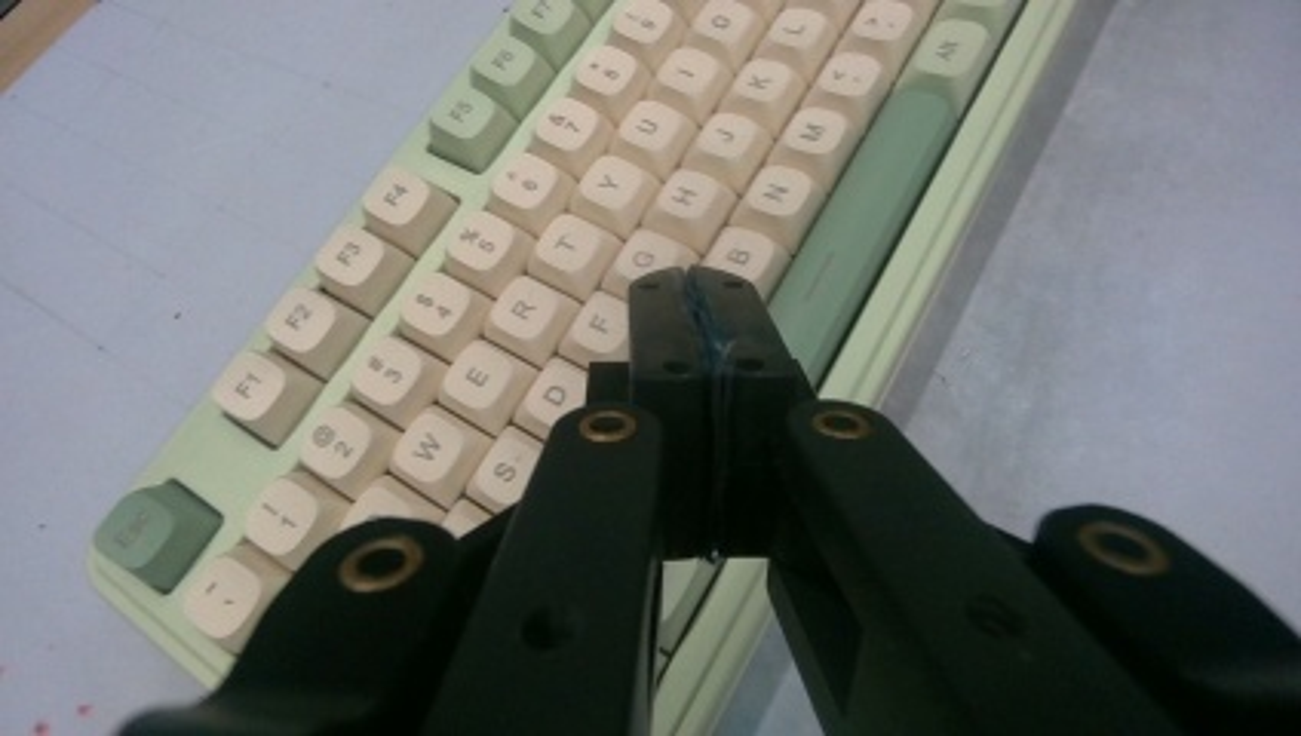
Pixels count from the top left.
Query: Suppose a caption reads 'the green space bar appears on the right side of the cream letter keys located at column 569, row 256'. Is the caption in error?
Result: No
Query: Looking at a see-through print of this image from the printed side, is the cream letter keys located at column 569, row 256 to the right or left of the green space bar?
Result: Left
